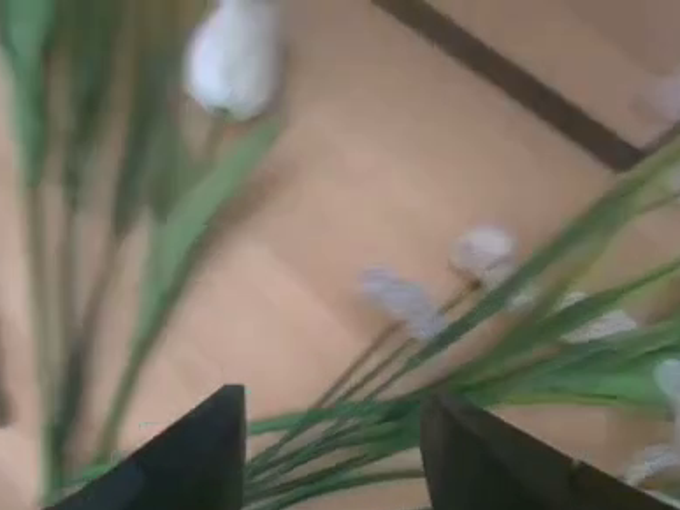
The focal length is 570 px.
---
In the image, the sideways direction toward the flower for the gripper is left.
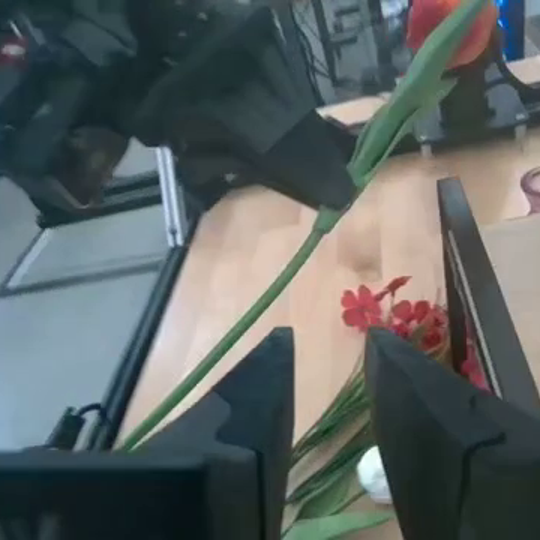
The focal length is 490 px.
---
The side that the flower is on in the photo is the right.
